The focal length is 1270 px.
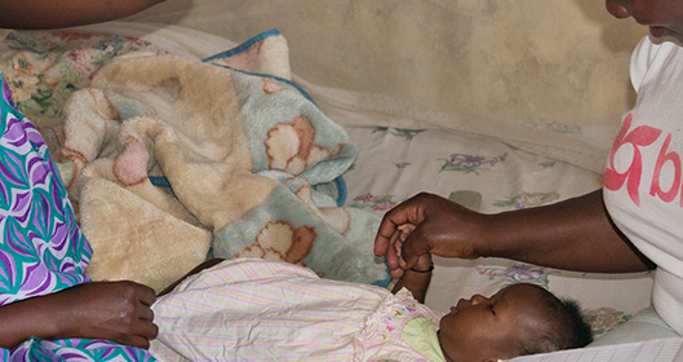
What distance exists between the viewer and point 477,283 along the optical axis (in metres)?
2.34

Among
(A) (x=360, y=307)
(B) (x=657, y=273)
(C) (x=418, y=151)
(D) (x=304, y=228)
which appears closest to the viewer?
(B) (x=657, y=273)

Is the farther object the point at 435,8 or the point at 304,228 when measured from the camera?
the point at 435,8

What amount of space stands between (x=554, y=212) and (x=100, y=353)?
2.20 ft

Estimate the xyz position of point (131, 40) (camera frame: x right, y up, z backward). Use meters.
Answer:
(-0.50, 0.33, -2.99)

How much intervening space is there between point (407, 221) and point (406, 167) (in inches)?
34.4

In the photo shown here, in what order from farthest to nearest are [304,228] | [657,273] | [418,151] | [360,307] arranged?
[418,151], [304,228], [360,307], [657,273]

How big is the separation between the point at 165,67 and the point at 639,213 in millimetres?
1442

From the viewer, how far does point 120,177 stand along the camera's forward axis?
2.48 metres

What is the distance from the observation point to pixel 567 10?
3.02 m

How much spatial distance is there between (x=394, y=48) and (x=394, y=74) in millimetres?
67

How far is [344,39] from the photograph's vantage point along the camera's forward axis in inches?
124

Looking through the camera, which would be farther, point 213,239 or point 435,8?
point 435,8

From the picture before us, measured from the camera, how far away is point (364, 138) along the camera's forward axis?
117 inches

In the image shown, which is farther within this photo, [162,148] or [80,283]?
[162,148]

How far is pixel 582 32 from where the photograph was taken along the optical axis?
3.03 meters

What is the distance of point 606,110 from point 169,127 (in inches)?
43.7

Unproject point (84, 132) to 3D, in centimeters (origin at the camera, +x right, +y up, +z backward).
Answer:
(-51, 10, -253)

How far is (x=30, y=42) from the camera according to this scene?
3.00 metres

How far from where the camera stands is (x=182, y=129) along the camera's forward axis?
2699 millimetres

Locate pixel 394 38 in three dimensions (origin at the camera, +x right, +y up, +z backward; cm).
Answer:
(13, 35, -312)

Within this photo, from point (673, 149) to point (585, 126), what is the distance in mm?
1463

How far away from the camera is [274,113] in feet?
8.84
